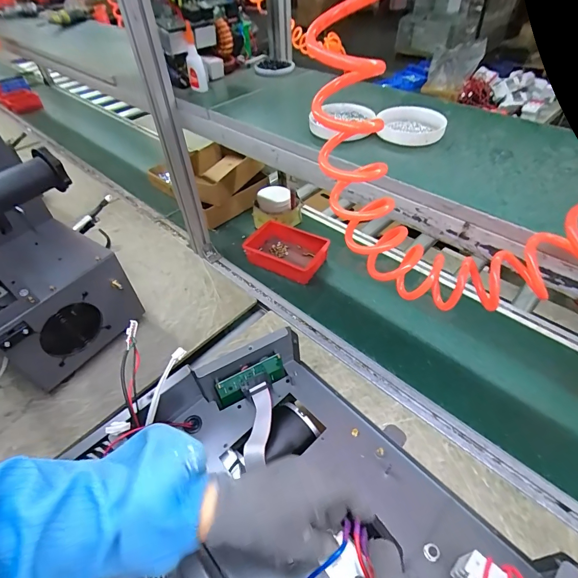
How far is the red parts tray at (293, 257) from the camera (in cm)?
93.3
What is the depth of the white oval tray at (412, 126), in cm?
56.8
